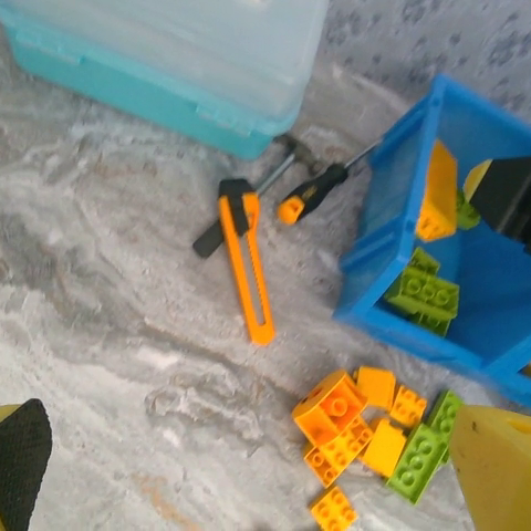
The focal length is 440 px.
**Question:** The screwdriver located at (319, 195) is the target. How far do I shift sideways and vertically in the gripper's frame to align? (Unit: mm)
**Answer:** Right by 74 millimeters / down by 51 millimeters

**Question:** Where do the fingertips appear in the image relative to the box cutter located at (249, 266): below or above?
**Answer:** Below

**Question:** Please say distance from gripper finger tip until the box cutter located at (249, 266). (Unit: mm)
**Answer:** 309 millimeters

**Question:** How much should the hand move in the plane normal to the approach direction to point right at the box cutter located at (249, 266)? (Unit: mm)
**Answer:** Right by 4 millimeters / down by 101 millimeters

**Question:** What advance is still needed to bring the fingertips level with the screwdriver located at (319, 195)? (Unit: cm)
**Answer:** 35.4 centimeters

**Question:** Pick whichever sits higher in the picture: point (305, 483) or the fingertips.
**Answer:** The fingertips

